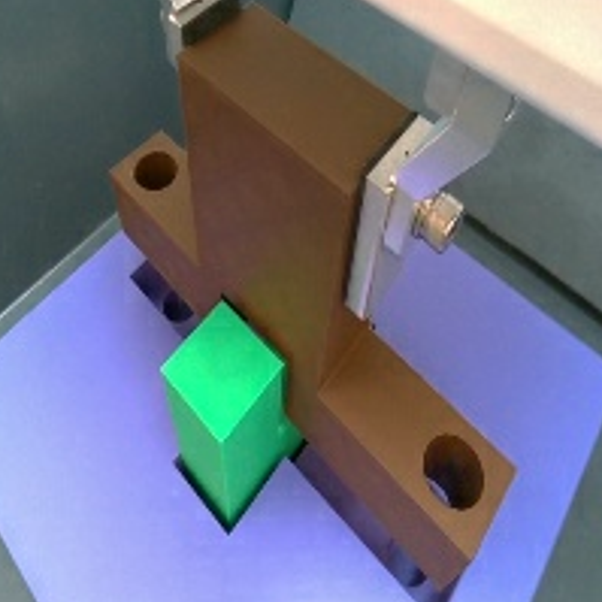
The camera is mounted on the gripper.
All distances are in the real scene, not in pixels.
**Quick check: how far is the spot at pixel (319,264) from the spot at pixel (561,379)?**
About 163 mm

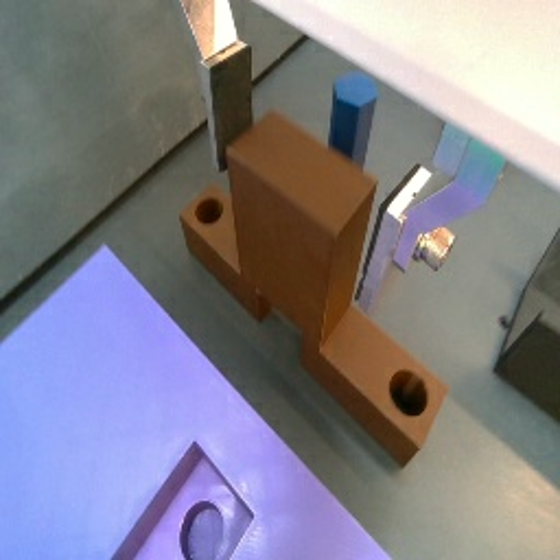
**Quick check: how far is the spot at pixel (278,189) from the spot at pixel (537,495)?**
About 181 mm

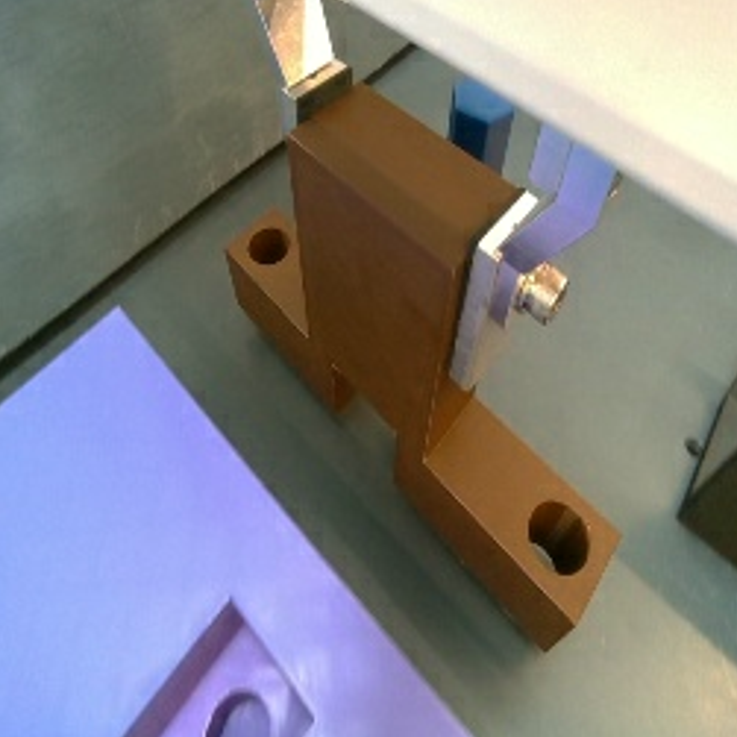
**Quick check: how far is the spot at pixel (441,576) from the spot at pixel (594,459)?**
About 82 mm

